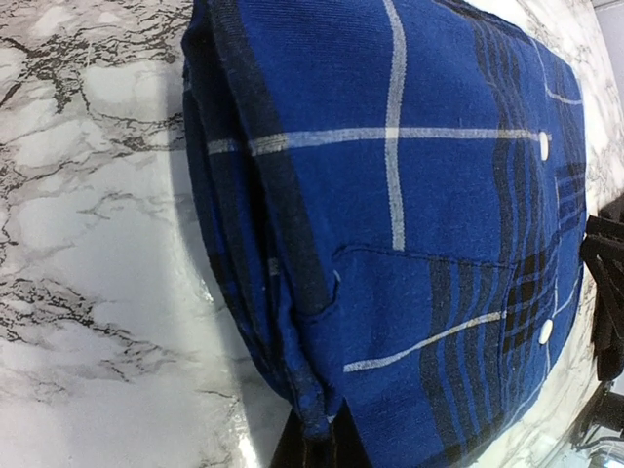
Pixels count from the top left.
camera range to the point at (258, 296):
88 millimeters
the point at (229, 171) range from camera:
82 millimeters
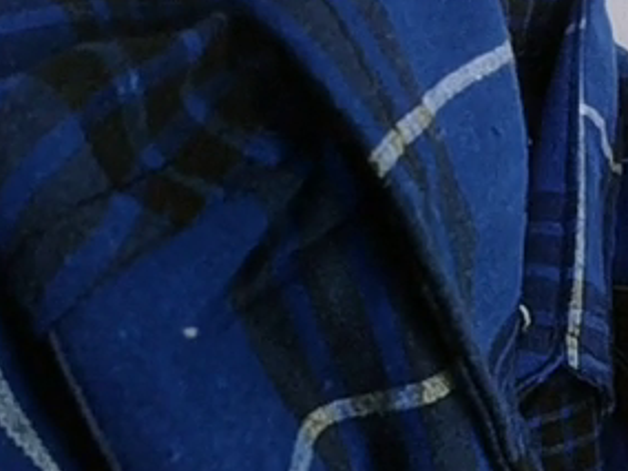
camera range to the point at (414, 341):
112 millimeters
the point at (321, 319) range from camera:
108 millimeters
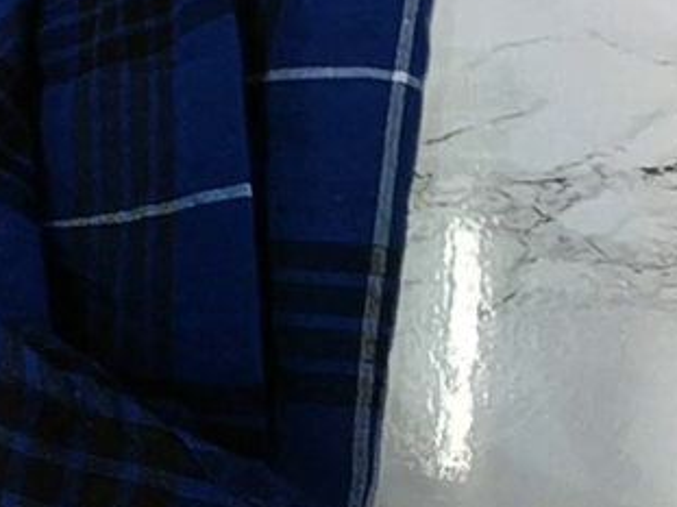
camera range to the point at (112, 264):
189 millimeters
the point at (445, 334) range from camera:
177 millimeters
